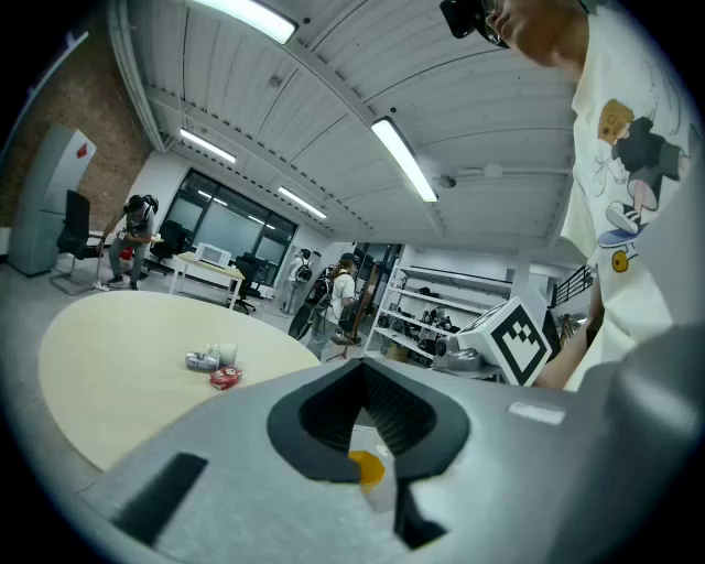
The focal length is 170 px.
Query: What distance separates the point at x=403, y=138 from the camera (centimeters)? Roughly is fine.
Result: Estimated at 119 centimeters.
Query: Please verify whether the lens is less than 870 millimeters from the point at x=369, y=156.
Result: no
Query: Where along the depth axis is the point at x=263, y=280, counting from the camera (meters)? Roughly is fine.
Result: Depth: 4.66 meters.
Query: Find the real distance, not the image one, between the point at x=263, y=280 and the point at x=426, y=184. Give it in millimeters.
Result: The distance is about 4856 millimeters.
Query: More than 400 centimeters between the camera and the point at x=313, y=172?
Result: no
